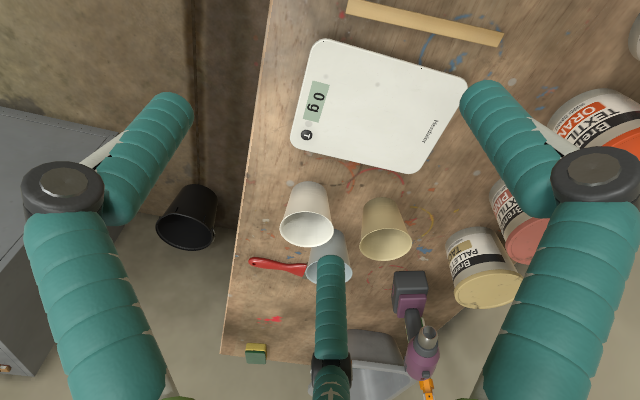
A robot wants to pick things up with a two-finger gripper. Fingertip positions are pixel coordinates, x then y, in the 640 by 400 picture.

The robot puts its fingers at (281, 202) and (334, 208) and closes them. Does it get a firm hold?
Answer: Yes

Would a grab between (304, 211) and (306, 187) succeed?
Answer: Yes

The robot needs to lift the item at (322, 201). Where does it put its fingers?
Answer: [[280, 206], [333, 201]]

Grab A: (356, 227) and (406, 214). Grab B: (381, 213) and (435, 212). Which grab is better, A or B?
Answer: A

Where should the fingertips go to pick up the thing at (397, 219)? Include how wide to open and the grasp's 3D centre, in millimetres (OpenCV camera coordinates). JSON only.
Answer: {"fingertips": [[356, 221], [408, 216]], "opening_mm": 89, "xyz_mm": [107, 32, 572]}

